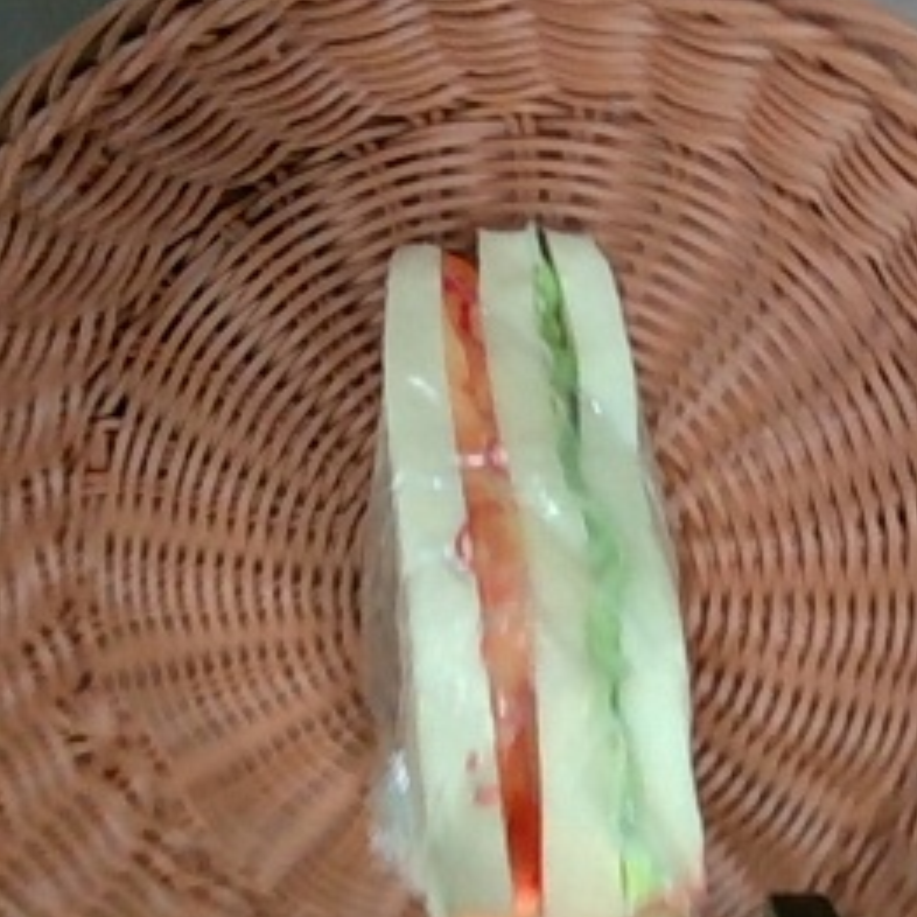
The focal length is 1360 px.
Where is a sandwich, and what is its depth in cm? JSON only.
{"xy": [547, 820], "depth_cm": 21.2}
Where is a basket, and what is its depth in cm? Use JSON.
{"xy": [99, 460], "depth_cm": 32.4}
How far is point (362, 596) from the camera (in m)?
0.313
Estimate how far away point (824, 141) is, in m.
0.281
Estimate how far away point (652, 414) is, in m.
0.310
